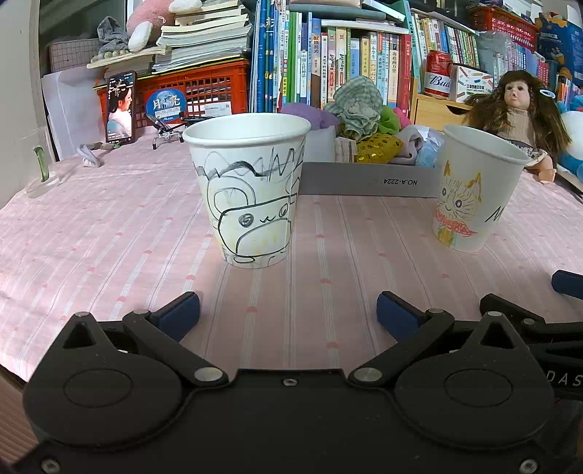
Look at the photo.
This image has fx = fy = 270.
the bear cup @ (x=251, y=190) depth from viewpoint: 5.6 inches
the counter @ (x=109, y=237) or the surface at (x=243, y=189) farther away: The counter @ (x=109, y=237)
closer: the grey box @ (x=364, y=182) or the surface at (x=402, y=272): The surface at (x=402, y=272)
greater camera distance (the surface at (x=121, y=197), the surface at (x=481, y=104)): The surface at (x=481, y=104)
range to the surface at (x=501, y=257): 7.2 inches
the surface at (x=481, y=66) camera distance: 19.3 inches
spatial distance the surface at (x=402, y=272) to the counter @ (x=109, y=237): 9.5 inches
